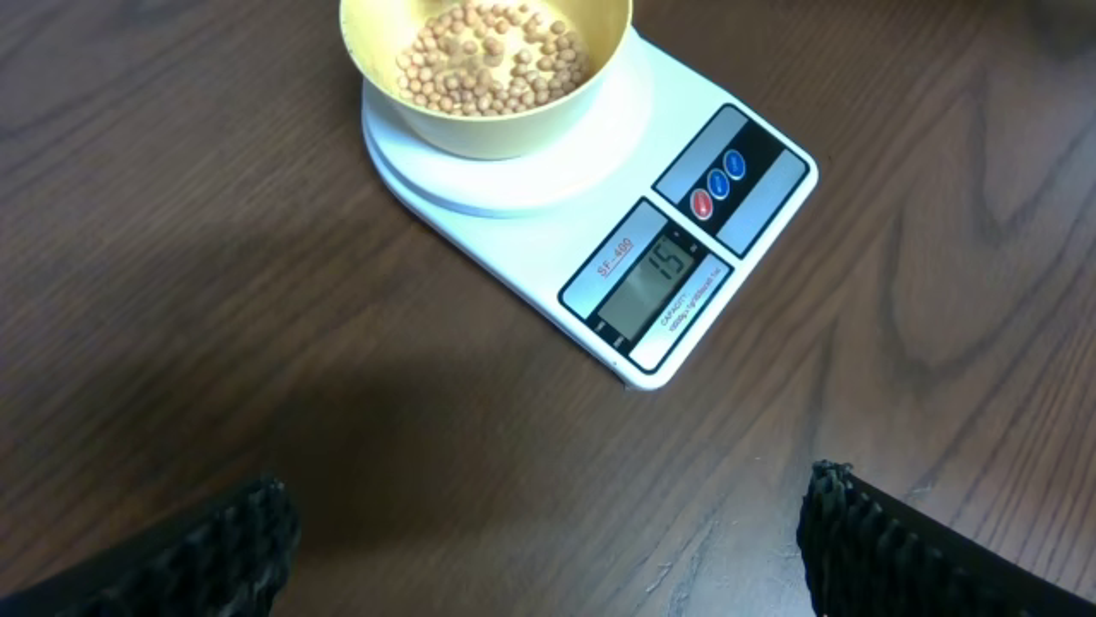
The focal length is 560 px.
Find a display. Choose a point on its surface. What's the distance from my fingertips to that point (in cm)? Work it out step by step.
Where the fingertips would meet: at (545, 507), depth ≈ 9.5 cm
Display: at (663, 266), depth ≈ 25.6 cm
Ahead = object depth - fingertip depth = 25.6 - 9.5 = 16.1 cm
Right of the fingertips ≈ 5.2 cm
Down from the fingertips ≈ -5.4 cm
Straight-line distance = sqrt(ahead^2 + right^2 + down^2) = sqrt(16.1^2 + 5.2^2 + (-5.4)^2) = 17.8 cm
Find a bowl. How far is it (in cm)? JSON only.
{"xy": [511, 129], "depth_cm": 21.7}
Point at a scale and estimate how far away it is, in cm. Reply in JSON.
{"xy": [622, 223], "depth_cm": 26.0}
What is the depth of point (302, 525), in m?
0.231
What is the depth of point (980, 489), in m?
0.240
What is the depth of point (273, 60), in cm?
31.8
